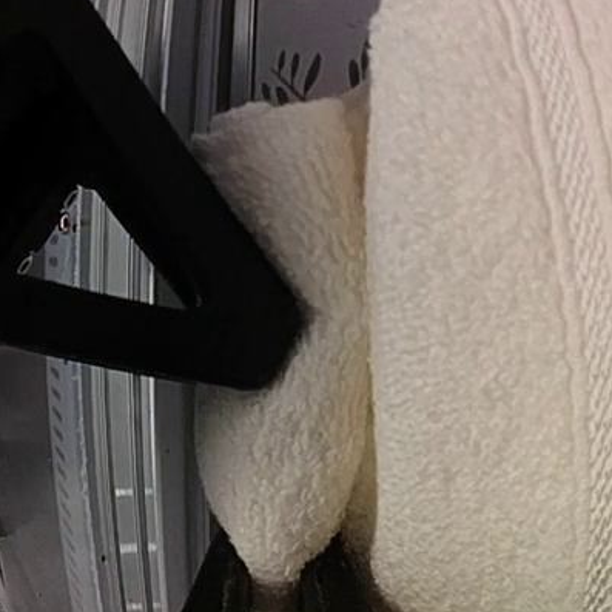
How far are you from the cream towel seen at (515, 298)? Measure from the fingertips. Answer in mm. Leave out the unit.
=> 66
